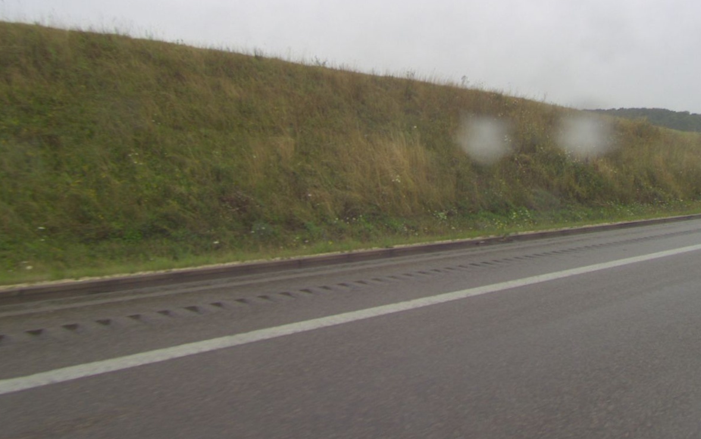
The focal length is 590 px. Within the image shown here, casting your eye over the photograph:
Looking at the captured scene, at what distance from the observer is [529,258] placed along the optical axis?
1005cm

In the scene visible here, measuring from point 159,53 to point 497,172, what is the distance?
11.1m

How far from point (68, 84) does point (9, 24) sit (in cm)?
279

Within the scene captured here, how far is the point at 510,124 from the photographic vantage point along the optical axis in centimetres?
2429

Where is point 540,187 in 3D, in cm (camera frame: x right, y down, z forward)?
(647, -103, 1994)

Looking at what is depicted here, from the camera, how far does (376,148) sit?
17.6 m

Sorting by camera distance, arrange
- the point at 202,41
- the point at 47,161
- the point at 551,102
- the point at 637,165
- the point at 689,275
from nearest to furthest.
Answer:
the point at 689,275 < the point at 47,161 < the point at 202,41 < the point at 637,165 < the point at 551,102

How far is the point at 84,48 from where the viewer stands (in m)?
15.4

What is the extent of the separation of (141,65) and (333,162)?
18.9ft

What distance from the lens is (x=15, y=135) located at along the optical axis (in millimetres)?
11760

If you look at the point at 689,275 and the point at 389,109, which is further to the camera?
the point at 389,109

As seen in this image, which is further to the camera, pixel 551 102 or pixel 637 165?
pixel 551 102

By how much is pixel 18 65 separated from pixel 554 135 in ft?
66.6

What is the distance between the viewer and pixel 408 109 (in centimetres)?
2126

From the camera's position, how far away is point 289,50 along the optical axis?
20221 millimetres

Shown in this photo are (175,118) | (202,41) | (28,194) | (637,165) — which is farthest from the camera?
(637,165)

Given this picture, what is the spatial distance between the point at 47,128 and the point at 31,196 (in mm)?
1990

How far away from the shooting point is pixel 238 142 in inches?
582

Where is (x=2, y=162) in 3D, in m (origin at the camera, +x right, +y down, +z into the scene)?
(-6.38, -1.01, 10.98)

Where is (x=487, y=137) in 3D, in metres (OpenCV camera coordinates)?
(5.18, -2.95, 22.00)

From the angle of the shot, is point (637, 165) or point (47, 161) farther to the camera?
point (637, 165)

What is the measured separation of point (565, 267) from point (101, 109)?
10.6 m

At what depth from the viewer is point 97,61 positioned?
1514cm
